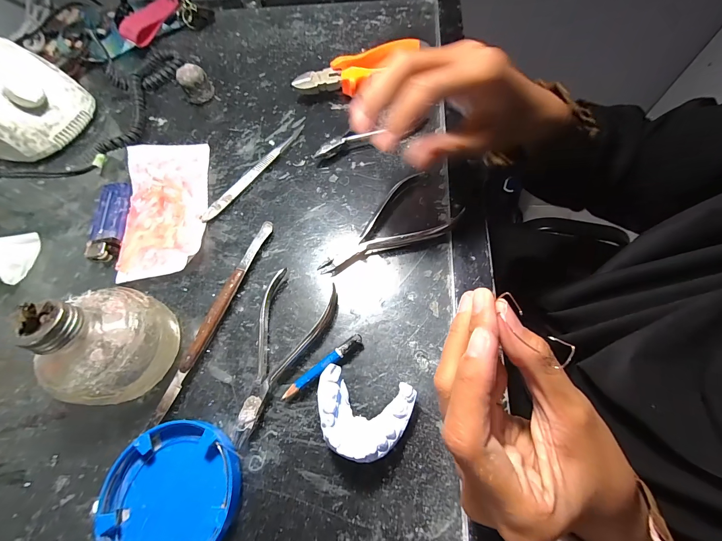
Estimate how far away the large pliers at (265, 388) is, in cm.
22.0
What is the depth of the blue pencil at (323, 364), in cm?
21.3
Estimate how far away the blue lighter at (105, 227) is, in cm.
27.7
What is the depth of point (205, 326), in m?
0.232
